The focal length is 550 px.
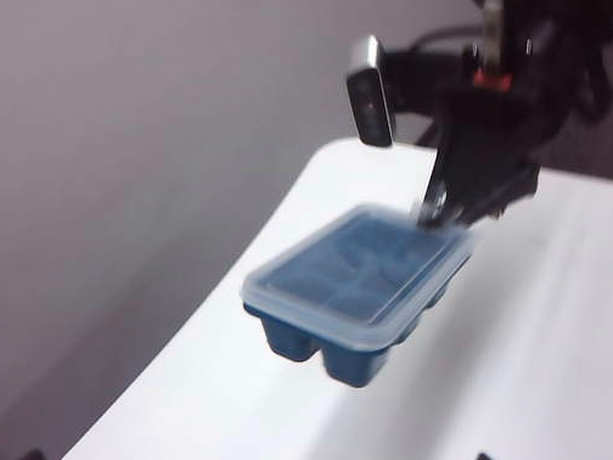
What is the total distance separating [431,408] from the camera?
37.9 centimetres

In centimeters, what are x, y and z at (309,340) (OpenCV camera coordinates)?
(0.1, 4.6, 22.8)

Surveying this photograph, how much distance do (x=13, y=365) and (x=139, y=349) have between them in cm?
21.0

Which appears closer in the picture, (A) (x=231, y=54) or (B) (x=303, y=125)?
(A) (x=231, y=54)

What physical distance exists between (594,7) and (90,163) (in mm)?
626

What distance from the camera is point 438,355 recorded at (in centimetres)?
41.1

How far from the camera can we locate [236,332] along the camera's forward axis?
459 millimetres

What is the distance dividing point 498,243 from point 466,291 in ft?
0.221

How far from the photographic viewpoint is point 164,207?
866 mm

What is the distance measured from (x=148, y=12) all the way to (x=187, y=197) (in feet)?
0.927

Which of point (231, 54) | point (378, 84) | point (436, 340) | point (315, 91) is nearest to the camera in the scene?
point (378, 84)

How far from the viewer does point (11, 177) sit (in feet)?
2.155

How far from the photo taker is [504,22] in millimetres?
273

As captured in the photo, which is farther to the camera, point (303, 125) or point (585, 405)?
point (303, 125)

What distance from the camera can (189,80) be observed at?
2.738 ft

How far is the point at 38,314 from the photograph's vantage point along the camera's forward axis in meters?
0.737

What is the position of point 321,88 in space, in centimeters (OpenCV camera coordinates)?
(3.0, -28.3, 110.9)

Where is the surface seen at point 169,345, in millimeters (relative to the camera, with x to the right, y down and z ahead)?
(-114, 96, 458)

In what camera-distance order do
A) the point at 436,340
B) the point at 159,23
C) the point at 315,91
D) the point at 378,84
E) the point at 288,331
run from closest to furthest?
1. the point at 288,331
2. the point at 378,84
3. the point at 436,340
4. the point at 159,23
5. the point at 315,91

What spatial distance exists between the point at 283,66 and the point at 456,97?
0.747m

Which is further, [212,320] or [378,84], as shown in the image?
[212,320]

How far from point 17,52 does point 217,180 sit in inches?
14.93

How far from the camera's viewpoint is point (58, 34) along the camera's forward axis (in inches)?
25.82
